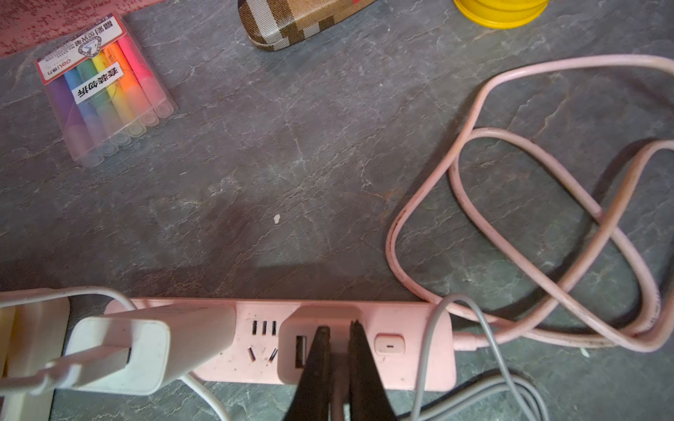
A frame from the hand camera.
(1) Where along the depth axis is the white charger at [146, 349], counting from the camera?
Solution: The camera is 9.7 cm from the white charger at [146, 349].
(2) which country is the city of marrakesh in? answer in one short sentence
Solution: marrakesh is in morocco.
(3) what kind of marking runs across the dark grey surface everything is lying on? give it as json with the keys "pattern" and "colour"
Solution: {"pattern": "marble-like veins", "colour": "pale grey"}
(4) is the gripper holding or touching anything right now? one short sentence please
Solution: its dark jaws are over the pink power strip, but it's not clear from this view whether they're touching anything.
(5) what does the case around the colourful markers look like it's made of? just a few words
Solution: clear plastic
